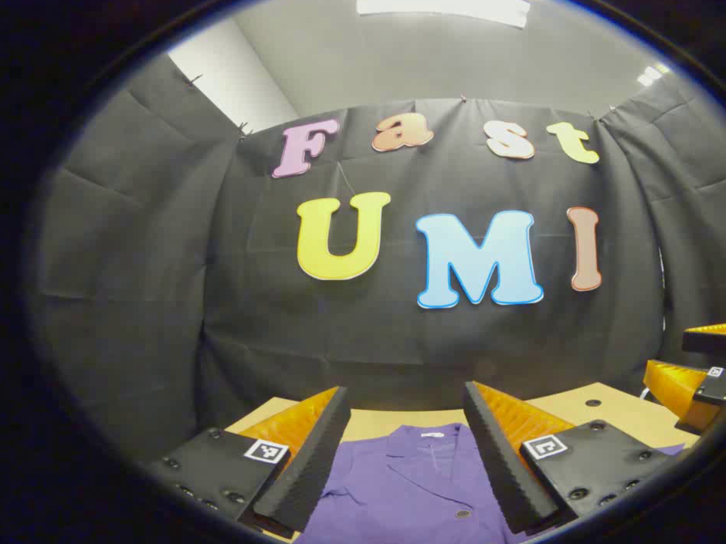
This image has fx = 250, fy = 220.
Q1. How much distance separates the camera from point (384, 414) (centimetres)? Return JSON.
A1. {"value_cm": 64.7}

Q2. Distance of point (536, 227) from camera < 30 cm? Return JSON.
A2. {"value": false}

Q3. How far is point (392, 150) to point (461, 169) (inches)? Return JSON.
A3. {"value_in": 11.6}

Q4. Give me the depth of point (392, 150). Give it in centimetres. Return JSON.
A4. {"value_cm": 88.5}

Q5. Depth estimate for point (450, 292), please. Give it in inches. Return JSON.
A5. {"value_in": 27.7}

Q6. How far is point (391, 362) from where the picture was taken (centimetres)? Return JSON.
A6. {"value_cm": 72.1}

